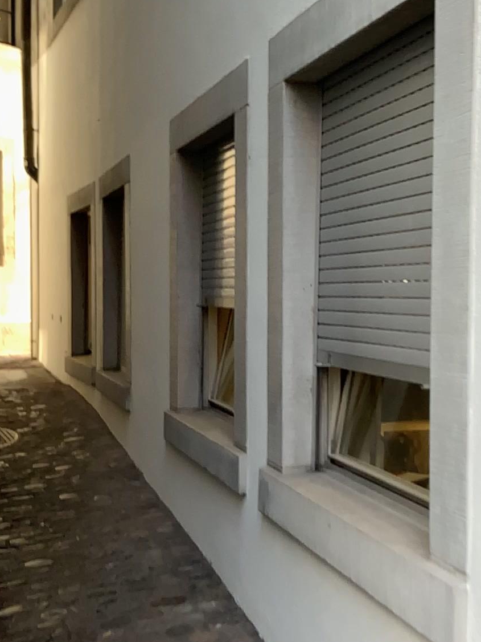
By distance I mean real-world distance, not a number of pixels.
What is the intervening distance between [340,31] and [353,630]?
1.47 meters

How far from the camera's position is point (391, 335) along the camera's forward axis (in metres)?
2.23

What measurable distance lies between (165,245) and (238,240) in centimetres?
109

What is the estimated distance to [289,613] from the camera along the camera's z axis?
267 centimetres

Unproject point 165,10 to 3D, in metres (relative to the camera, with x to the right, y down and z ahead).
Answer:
(-0.34, -1.43, 4.25)

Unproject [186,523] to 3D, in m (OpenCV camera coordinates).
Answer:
(-0.22, 0.83, 3.77)

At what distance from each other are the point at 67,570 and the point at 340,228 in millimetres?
1795

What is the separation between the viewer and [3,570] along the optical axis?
3.50 m

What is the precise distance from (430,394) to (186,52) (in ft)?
8.14

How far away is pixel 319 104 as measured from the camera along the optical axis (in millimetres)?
2664

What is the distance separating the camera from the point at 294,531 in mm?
2608

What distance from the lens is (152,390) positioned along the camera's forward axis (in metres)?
4.47

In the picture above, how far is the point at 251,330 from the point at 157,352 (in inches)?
57.9

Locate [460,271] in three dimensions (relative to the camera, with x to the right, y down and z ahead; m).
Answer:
(0.42, -0.09, 1.71)

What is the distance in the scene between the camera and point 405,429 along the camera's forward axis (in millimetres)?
2344

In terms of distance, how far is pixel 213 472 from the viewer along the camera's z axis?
352cm

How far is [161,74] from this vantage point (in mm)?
4320
